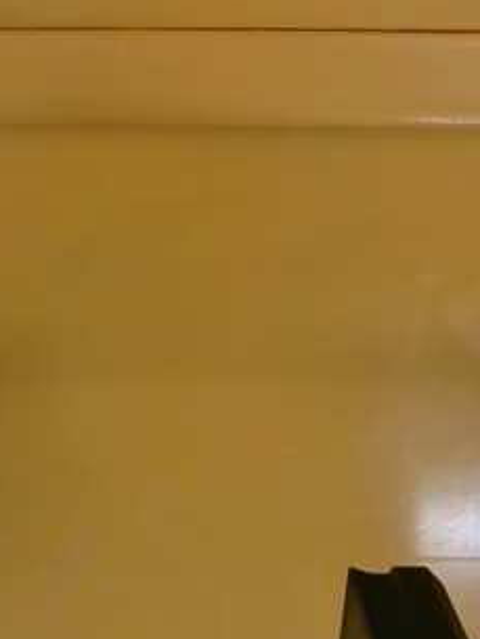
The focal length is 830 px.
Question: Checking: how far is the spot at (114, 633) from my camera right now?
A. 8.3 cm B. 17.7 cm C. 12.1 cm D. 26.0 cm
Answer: D. 26.0 cm

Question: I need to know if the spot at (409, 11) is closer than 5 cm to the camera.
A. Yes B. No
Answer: B. No

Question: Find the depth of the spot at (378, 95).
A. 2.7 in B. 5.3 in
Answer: B. 5.3 in

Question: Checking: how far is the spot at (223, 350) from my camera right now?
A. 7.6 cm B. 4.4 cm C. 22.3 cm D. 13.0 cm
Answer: C. 22.3 cm

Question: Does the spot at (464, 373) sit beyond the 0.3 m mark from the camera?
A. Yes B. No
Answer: B. No

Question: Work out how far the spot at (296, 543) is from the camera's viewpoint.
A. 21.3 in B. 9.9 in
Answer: B. 9.9 in

